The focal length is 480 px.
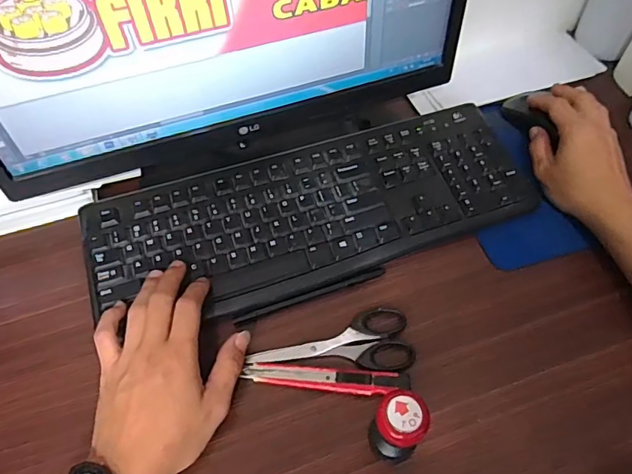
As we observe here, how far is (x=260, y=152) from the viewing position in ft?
1.796

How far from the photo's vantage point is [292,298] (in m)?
0.444

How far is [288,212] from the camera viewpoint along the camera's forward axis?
474 mm

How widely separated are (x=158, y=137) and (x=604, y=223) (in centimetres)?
42.0

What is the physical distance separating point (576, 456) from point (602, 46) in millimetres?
526

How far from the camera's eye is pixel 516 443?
380 mm

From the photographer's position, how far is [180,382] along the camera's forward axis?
358mm

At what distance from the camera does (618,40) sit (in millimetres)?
613

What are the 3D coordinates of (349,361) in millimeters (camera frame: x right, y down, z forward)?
(29, 105, 408)

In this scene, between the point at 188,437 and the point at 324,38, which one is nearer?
the point at 188,437

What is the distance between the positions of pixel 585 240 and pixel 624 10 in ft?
1.061

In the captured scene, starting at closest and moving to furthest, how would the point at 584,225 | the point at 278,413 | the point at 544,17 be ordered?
the point at 278,413 < the point at 584,225 < the point at 544,17

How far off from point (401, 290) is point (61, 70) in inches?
13.07

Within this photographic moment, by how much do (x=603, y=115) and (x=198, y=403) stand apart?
0.470 m

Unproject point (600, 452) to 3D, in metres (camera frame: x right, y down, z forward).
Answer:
(0.226, 0.171, 0.381)

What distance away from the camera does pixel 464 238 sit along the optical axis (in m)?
0.473

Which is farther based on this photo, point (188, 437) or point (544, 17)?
point (544, 17)

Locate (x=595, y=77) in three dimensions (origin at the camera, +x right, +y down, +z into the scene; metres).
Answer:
(0.370, -0.211, 0.636)

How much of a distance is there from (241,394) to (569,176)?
14.83 inches

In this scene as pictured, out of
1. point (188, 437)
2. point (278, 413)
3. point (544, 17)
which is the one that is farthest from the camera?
point (544, 17)

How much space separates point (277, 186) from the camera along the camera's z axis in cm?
48.8

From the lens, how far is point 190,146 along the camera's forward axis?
0.534 m

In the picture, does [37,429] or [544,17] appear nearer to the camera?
[37,429]
